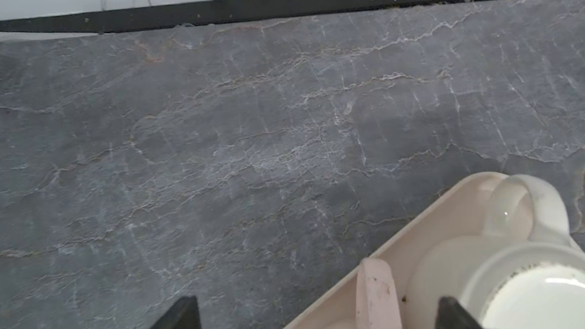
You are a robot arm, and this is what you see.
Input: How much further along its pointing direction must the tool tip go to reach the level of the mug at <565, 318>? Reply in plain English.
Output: Moving straight along its axis, the tool tip reaches the level of the mug at <565, 318> after 0.02 m.
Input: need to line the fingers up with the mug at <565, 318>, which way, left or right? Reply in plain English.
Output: Relative to the end effector, the mug at <565, 318> falls on the right.
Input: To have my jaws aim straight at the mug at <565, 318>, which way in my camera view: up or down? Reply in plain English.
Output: Judging by the wrist camera, the tool tip reaches alignment with the mug at <565, 318> by moving down.
